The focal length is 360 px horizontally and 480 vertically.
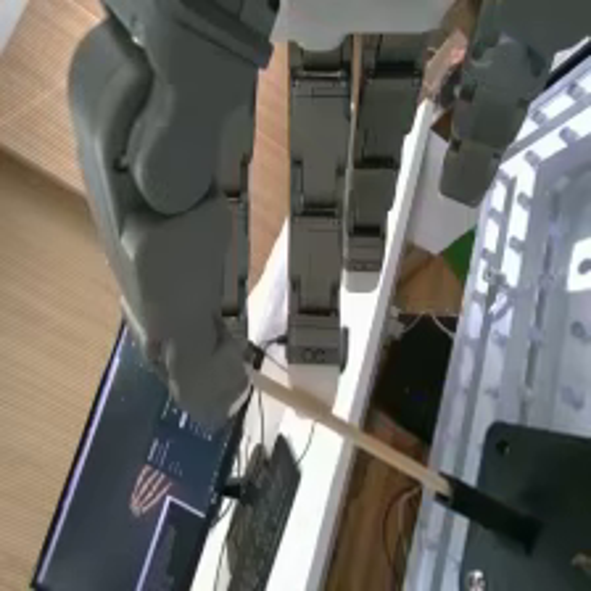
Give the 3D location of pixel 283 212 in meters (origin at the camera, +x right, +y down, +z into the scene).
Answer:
(-0.109, -0.425, 2.506)

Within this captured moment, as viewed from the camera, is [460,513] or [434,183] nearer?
[460,513]

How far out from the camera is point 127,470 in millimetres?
795

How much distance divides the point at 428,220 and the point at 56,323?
2.429 metres

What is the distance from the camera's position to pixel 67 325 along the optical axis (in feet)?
7.526

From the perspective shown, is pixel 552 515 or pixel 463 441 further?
pixel 463 441

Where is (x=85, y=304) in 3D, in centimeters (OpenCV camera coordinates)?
(-138.9, 5.3, 233.4)

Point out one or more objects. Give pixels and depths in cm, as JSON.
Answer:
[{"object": "ridged black keyboard", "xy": [265, 515], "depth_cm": 68.0}, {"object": "chopstick", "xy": [349, 431], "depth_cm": 16.7}, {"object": "white desk", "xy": [310, 513], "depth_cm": 53.6}]

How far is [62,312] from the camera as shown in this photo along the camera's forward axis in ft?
7.523

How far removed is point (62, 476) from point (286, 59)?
8.614 ft

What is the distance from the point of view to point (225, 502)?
3.299 feet

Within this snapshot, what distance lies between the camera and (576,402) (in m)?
0.167

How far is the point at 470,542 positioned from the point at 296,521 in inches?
17.38

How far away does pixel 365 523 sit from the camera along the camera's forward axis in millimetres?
1619

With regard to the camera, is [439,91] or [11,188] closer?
[439,91]

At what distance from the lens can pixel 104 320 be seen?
2357 millimetres

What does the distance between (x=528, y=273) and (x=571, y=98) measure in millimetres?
90

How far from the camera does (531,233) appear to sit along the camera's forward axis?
0.725ft
